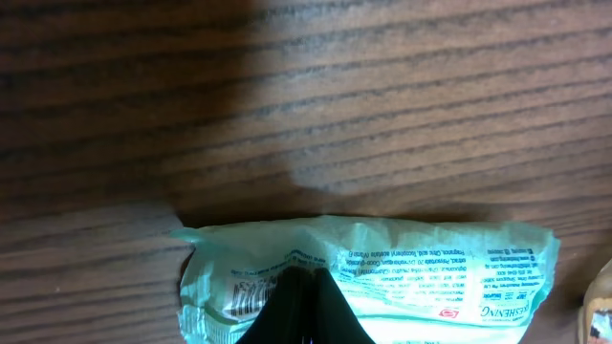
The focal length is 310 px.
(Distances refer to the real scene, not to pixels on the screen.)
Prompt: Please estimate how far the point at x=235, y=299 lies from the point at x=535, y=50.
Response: 11.3 centimeters.

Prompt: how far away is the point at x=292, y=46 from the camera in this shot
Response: 7.1 centimeters.

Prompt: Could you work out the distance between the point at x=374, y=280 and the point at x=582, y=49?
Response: 9.5 centimeters.

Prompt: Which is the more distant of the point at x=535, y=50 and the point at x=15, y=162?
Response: The point at x=535, y=50.

